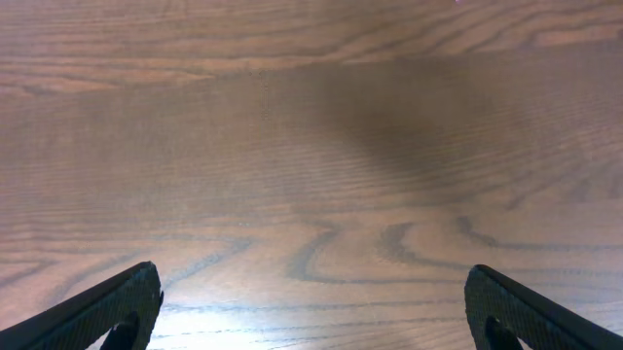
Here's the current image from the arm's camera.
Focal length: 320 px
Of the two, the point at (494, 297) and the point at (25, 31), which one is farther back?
the point at (25, 31)
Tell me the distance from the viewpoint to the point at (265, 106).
341 mm
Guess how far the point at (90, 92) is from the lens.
343 mm
